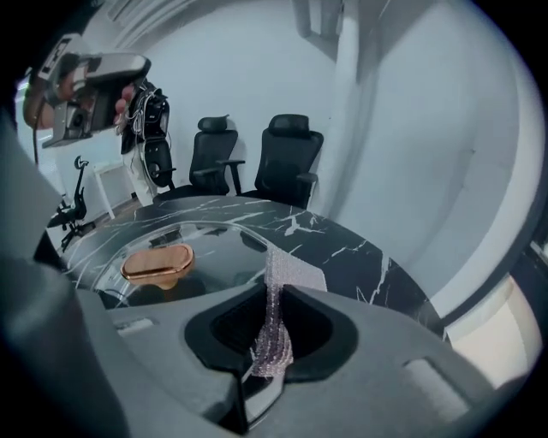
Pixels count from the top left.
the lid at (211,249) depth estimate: 0.202 m.
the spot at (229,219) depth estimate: 0.288 m.
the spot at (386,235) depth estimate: 0.693 m.
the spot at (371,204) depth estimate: 0.685 m.
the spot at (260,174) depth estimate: 1.127 m.
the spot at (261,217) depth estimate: 0.312 m.
